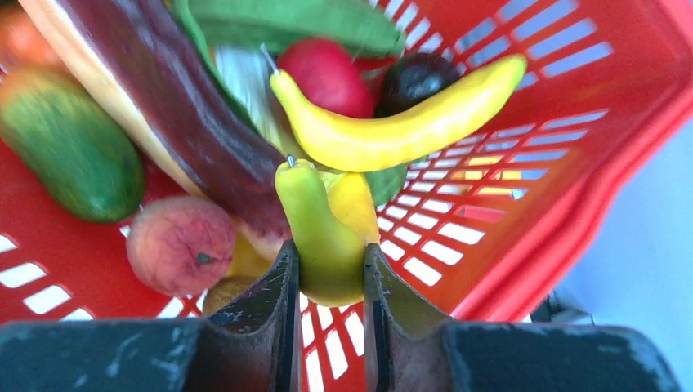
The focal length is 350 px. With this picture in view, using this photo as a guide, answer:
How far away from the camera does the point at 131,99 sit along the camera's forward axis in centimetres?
20.8

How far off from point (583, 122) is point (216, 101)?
205 millimetres

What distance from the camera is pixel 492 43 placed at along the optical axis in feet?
0.80

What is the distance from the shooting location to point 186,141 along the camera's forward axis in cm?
21.7

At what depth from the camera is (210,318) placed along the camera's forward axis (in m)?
0.07

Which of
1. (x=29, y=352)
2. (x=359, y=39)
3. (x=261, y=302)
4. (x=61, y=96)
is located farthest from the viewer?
(x=359, y=39)

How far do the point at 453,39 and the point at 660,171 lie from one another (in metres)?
0.19

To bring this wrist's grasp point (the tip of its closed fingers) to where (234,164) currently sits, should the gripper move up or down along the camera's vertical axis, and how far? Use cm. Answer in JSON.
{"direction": "up", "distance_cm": 4.1}

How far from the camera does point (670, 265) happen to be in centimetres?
29.4

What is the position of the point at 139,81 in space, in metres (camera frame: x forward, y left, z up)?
(0.198, 0.117, 0.066)

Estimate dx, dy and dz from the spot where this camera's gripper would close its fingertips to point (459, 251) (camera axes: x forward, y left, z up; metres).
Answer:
(0.032, -0.062, -0.007)

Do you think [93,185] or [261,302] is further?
[93,185]

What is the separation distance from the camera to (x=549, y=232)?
0.504 ft

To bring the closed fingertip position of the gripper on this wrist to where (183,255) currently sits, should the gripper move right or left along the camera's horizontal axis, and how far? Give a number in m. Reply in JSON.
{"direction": "left", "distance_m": 0.093}

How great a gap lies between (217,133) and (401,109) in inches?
5.11

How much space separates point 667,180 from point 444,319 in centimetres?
30.3

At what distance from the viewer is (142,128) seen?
220mm

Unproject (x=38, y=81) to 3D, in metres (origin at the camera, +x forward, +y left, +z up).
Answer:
(0.202, 0.179, 0.068)

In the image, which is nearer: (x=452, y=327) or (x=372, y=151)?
(x=452, y=327)

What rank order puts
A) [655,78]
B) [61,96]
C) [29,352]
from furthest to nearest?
[61,96]
[655,78]
[29,352]

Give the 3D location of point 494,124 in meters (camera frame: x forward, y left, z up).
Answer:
(0.278, -0.116, 0.058)

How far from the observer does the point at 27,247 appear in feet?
0.55

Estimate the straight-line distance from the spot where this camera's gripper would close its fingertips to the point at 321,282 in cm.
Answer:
2.1

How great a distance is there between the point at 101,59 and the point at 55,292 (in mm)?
126

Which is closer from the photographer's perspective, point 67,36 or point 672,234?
point 67,36

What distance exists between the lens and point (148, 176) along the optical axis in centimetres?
24.5

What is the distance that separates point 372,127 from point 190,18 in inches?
4.56
